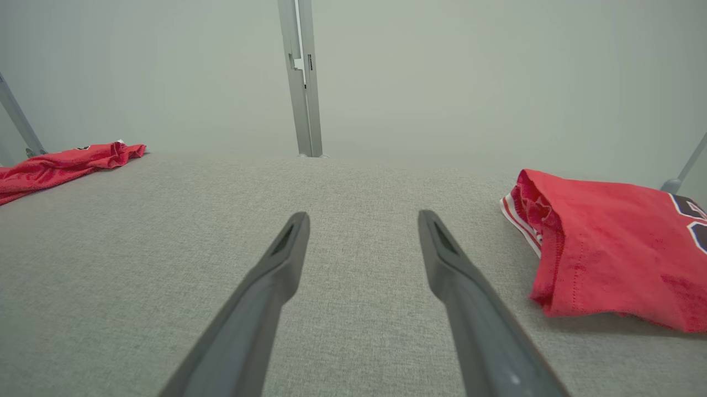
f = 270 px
[request] Relative to the camera, is pixel (363, 270) nearer than pixel (138, 182)? True or false?
[reply] True
[request] From where this photo was taken, how far away is pixel (480, 122), in cm? Leave out the unit.
[reply] 67.7
[request] Pixel (164, 321) vs pixel (506, 324), which is nearer the lens?
[reply] pixel (506, 324)
[request] what is distance of pixel (548, 263) to the camera
(Unit: cm) Leave out the unit.
[reply] 20.8
